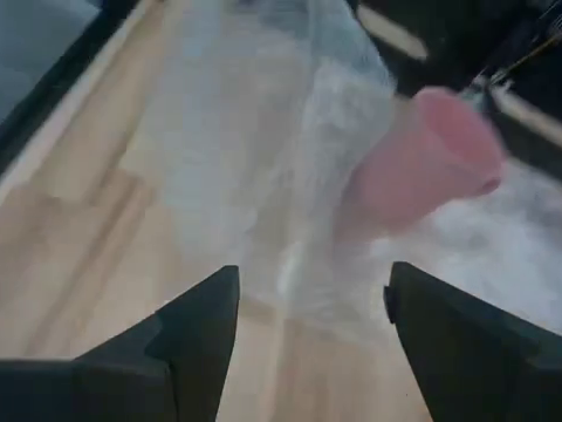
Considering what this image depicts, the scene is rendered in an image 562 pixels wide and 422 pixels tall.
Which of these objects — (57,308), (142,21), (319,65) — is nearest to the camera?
(57,308)

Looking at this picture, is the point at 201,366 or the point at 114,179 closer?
the point at 201,366

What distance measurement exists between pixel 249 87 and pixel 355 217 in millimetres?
164

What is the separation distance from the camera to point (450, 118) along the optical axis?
0.31 meters

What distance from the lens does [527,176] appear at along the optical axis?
56.9 centimetres

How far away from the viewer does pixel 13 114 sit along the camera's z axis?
0.813ft

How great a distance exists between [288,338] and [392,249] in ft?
0.48

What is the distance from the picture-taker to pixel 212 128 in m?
0.32

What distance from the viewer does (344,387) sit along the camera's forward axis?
0.851 feet

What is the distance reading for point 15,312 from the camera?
7.62 inches

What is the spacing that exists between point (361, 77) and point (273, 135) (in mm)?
200

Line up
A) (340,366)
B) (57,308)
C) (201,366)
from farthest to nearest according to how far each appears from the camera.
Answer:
(340,366), (57,308), (201,366)

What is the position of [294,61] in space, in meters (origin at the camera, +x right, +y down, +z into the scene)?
(0.015, -0.171, 0.437)

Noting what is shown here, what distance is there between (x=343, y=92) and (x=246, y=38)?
0.13 metres

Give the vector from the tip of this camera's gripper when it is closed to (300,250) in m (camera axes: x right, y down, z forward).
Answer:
(0.006, 0.012, 0.192)

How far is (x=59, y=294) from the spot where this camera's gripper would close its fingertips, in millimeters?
166

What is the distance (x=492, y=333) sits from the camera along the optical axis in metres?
0.07

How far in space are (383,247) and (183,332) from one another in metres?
0.30

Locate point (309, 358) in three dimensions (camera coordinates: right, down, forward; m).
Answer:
(0.019, 0.100, 0.258)

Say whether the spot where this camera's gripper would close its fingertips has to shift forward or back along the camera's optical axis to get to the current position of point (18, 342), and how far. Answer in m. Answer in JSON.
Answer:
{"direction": "forward", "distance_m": 0.078}

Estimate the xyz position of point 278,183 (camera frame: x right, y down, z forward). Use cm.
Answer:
(-0.3, -2.3, 32.7)

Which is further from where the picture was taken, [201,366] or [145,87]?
[145,87]

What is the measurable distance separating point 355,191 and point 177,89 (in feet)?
0.62

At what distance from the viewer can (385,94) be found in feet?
1.62

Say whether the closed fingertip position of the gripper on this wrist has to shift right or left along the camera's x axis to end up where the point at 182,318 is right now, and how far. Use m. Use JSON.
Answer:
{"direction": "left", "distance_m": 0.028}

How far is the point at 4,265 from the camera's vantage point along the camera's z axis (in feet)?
0.66

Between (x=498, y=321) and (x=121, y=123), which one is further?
(x=121, y=123)
